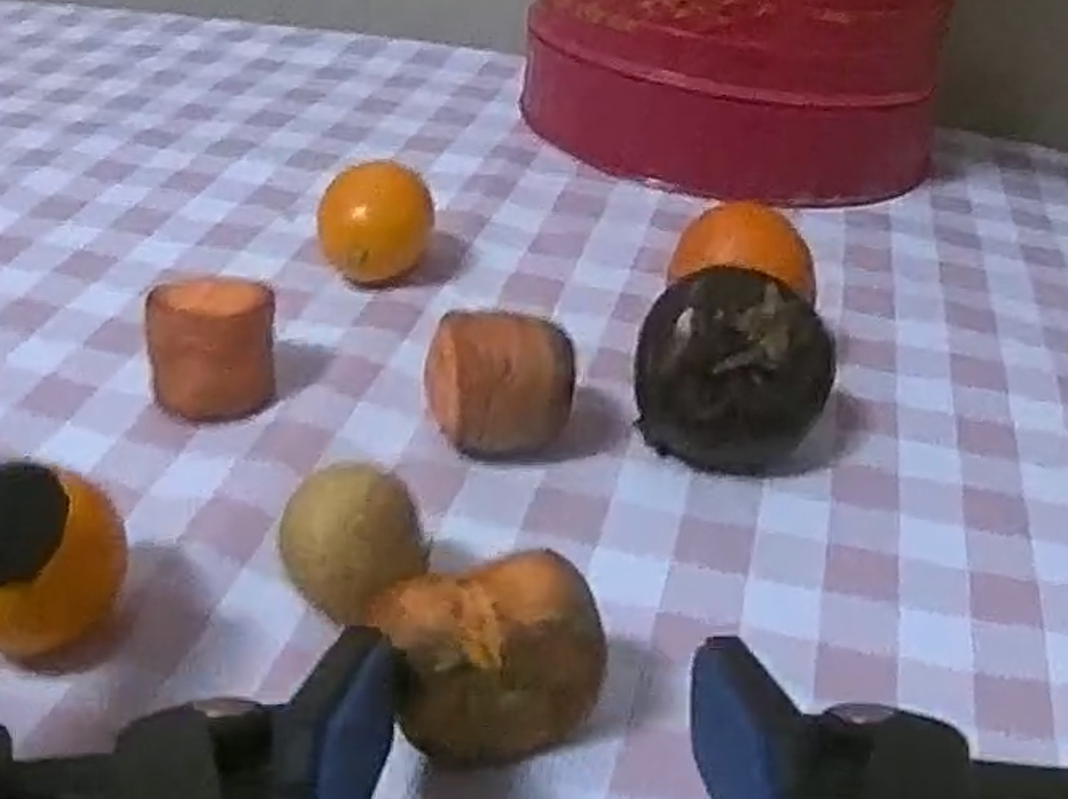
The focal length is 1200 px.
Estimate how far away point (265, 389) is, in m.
0.258
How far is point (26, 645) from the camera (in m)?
0.180
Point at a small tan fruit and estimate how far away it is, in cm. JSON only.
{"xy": [352, 538], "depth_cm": 19.3}
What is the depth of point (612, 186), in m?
0.382
